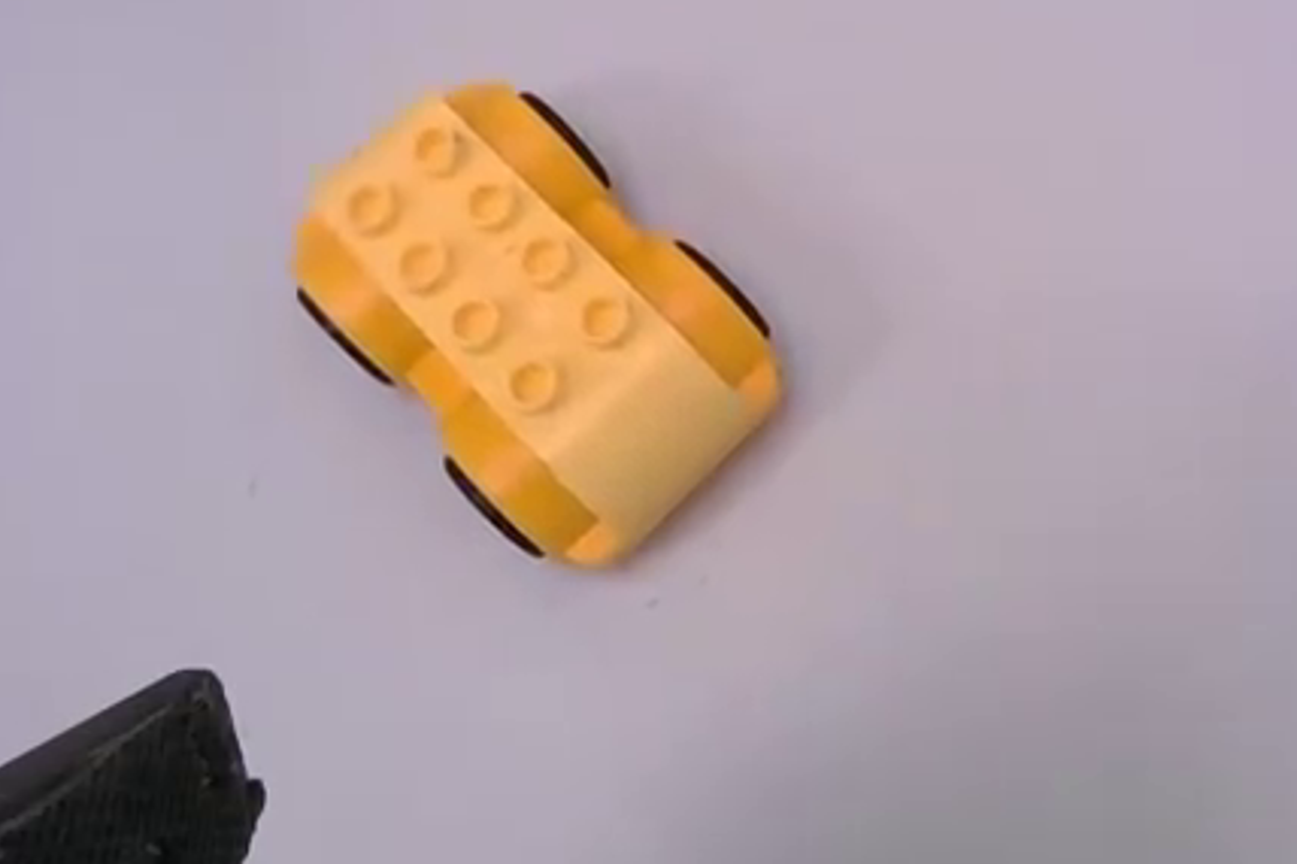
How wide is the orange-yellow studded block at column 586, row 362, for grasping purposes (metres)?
0.050 m
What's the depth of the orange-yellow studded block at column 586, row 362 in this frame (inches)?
8.0 in
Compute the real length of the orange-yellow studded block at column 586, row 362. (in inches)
3.5 in
